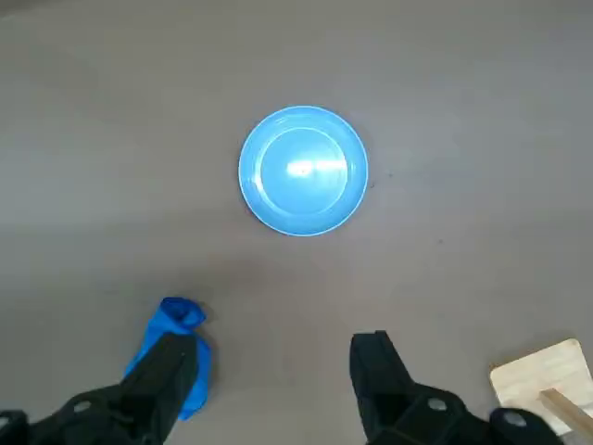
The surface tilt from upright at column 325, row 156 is 89 deg.
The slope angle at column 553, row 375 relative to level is 1 deg.
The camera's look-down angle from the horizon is 84 deg.
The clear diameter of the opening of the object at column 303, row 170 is 0.19 m.
